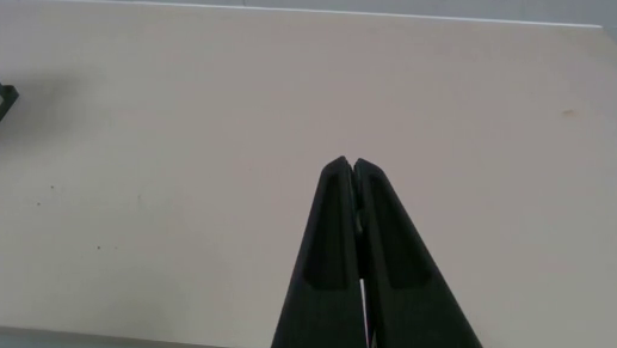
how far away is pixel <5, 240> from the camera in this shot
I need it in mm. 340 mm
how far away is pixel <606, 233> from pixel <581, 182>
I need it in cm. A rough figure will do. 6 cm
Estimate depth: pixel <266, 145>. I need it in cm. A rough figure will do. 41 cm
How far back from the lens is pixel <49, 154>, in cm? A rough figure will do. 40 cm
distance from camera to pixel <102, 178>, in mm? 384 mm
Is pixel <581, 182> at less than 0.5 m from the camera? Yes
